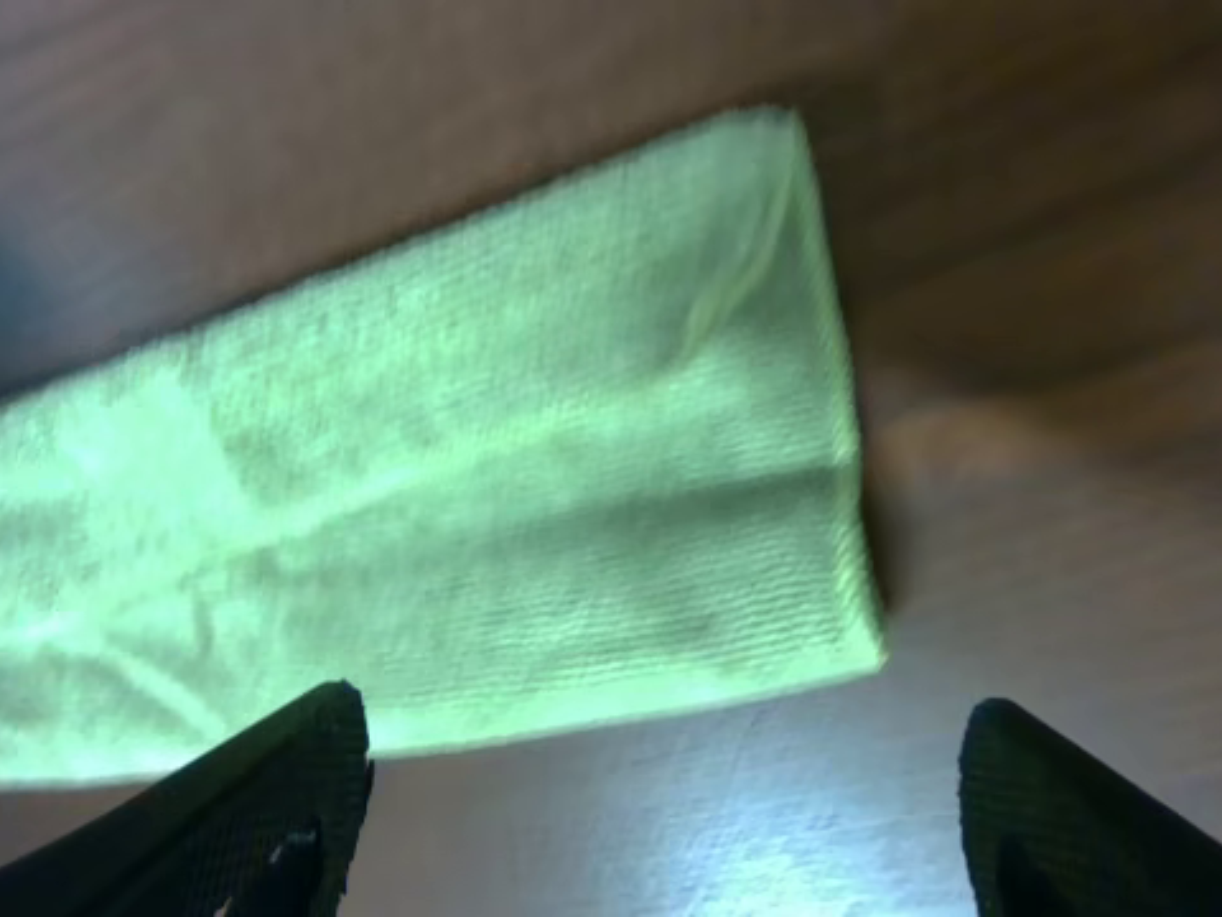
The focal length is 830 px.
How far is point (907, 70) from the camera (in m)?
0.166
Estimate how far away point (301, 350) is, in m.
0.208
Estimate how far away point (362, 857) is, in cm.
21.9
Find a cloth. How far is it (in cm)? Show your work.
Location: (462, 485)
Edge pixels: (308, 280), (390, 754)
Apparent span = sqrt((390 - 308)^2 + (754 - 280)^2) = 481 px
Physical span ≈ 12.5 cm
Distance = focal length * physical span / apparent span = 830 * 12.5 / 481 = 21.6 cm
